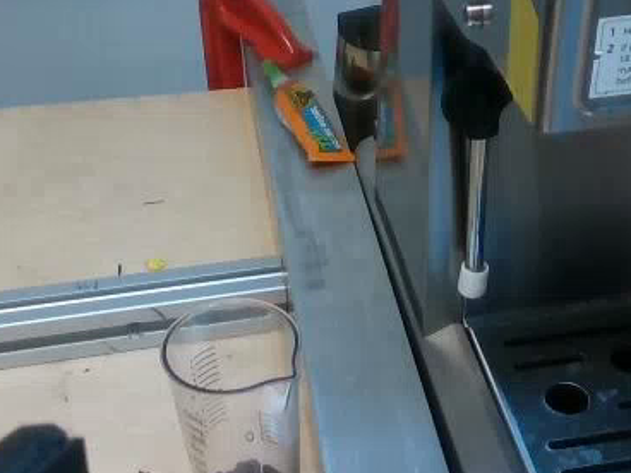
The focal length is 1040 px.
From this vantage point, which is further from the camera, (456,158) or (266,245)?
(266,245)

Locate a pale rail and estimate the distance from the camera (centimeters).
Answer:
(48, 317), 54.0 centimeters

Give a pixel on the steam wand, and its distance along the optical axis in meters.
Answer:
[474, 197], 0.433 meters

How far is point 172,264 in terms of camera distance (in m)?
0.615

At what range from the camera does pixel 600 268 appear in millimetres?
478

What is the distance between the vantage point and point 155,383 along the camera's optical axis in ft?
1.769

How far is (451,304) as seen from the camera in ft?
1.561

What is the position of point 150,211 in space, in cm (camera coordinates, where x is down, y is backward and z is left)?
(-1.5, -65.9, 10.3)

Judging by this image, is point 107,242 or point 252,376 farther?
point 107,242

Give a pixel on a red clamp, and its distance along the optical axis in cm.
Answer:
(246, 23), 71.7 cm

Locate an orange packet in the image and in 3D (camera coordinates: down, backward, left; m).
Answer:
(309, 120), at (-0.069, -0.618, 0.003)

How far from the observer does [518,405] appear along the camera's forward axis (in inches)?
17.24

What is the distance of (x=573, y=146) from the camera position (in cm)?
43.6

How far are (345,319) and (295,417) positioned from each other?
0.097m

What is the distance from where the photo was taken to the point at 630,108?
11.61 inches

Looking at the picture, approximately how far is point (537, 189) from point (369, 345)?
0.349ft

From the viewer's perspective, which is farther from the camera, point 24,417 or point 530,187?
point 24,417

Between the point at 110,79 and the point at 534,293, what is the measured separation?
0.904 metres

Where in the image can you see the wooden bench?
[14,197]

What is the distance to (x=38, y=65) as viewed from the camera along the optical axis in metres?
1.265

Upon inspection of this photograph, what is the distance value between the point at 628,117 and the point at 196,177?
42.4 centimetres

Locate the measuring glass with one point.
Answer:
[232, 437]

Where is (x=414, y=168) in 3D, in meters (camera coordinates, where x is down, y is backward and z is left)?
(-0.031, -0.474, -0.045)
